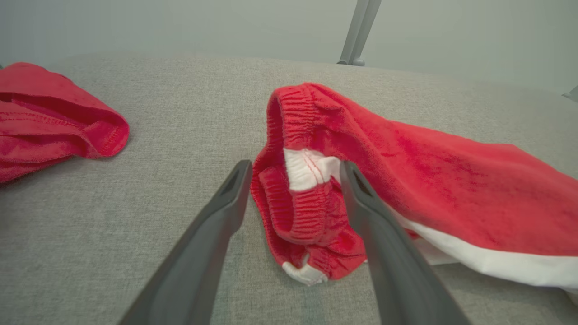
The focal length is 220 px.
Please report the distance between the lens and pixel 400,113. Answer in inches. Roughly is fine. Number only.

11

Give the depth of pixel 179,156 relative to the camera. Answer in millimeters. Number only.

189

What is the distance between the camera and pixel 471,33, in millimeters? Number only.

635

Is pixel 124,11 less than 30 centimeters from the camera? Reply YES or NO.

NO.

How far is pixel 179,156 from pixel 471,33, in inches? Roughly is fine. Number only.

34

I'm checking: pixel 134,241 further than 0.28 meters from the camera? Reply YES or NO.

NO.

